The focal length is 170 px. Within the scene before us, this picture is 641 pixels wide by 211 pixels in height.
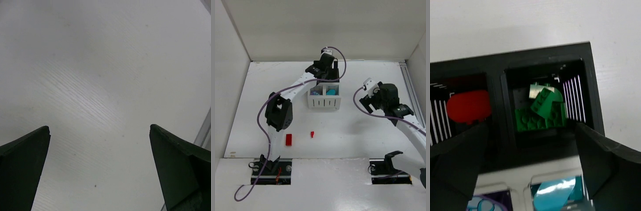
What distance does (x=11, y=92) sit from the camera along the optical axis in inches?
10.38

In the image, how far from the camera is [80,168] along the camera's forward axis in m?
0.306

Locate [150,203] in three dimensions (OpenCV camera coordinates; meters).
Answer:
(0.095, 0.209, 0.366)

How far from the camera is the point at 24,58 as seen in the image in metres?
0.271

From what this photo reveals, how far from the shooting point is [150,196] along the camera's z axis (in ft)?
1.201

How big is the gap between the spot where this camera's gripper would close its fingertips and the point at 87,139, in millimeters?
170

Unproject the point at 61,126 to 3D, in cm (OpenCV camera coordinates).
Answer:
(-7.5, 3.5, 29.3)

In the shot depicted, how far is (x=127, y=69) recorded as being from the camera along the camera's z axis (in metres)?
0.344

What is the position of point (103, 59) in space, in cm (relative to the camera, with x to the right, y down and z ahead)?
(-0.4, -8.6, 32.4)

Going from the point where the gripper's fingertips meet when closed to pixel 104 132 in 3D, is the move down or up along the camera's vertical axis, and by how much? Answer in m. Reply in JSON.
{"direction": "down", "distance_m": 0.029}

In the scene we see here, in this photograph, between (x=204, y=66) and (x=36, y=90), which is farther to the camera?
(x=204, y=66)

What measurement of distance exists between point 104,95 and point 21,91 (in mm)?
140

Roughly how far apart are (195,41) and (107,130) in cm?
31.2

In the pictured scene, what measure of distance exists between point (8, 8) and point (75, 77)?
0.143 m

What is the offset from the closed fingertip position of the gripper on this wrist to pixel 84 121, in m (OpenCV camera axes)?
(-0.031, 0.008, 0.161)

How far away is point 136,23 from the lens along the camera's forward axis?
13.88 inches

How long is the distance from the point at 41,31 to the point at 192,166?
0.950ft

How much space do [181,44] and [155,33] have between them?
0.077 meters

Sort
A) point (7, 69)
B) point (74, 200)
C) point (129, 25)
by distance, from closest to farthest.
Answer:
1. point (7, 69)
2. point (74, 200)
3. point (129, 25)

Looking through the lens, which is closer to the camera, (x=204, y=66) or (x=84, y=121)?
(x=84, y=121)

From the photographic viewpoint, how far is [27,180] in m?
0.106

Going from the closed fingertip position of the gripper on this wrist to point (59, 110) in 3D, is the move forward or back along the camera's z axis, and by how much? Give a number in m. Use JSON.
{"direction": "forward", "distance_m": 0.143}

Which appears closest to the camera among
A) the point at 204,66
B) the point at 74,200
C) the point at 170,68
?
the point at 74,200

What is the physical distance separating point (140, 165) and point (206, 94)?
0.826ft

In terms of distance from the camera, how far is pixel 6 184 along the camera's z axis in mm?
84

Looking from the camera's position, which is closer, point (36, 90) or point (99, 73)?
point (36, 90)

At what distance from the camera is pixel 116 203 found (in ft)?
1.097
